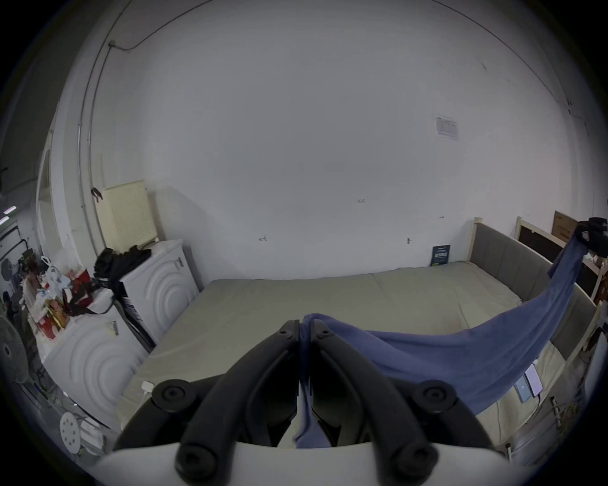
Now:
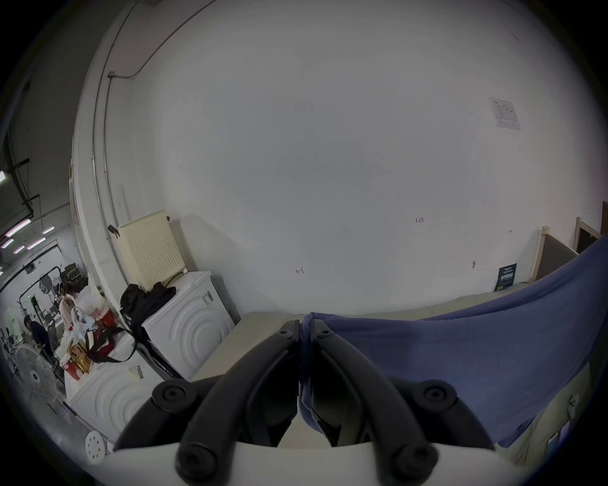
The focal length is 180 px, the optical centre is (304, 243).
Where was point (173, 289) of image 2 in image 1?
[149, 251]
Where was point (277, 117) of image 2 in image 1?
[259, 112]
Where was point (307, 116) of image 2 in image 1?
[283, 114]
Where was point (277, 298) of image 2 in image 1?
[241, 264]
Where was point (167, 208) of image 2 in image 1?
[146, 179]
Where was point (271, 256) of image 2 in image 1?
[238, 225]
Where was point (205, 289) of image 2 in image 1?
[177, 254]
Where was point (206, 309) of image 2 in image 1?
[176, 273]
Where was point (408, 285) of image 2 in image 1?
[351, 252]
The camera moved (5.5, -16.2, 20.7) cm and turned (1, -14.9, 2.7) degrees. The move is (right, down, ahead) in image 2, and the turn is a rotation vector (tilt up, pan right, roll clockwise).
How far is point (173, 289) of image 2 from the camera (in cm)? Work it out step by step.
Match in image 1: (149, 251)
Lens distortion: too large to triangulate
Depth by eye: about 84.8 cm
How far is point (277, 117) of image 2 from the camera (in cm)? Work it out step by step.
Match in image 1: (259, 112)
Lens distortion: too large to triangulate
Depth by eye: about 72.6 cm
